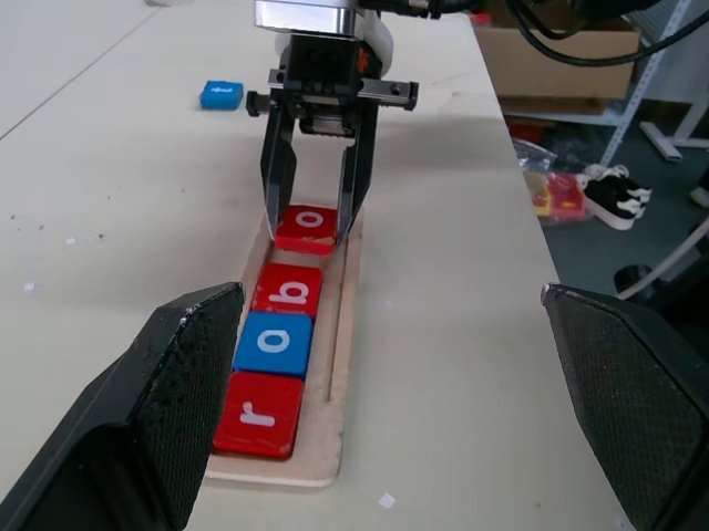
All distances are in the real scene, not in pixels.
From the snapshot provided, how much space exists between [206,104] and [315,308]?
231 millimetres

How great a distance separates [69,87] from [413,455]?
0.393 meters

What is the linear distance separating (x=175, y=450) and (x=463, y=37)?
1.837 ft

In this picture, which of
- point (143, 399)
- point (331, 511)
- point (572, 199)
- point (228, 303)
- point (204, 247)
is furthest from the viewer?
point (572, 199)

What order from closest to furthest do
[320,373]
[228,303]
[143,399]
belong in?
1. [143,399]
2. [228,303]
3. [320,373]

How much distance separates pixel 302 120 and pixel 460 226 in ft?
0.371

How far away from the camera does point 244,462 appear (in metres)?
0.160

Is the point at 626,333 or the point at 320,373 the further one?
the point at 320,373

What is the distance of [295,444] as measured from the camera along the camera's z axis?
0.543ft

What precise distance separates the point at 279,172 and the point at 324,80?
0.051 meters

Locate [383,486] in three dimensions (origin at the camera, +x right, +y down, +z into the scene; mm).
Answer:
(12, 79, 157)

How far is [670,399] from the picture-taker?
0.062m

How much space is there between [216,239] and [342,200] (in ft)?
0.251

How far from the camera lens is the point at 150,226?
25.0cm

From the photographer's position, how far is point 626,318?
74 mm

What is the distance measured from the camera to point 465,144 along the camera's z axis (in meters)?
0.340

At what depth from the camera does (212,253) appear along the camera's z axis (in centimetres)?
23.8

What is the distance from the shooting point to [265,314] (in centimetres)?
20.4

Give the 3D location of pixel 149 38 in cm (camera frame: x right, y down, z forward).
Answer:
(-21.2, -24.4, 45.1)

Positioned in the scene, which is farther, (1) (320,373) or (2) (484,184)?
(2) (484,184)

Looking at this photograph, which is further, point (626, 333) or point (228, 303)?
point (228, 303)

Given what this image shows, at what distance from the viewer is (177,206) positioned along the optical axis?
0.865ft

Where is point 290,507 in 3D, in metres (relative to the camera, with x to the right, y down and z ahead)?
(-0.021, 0.082, 0.150)
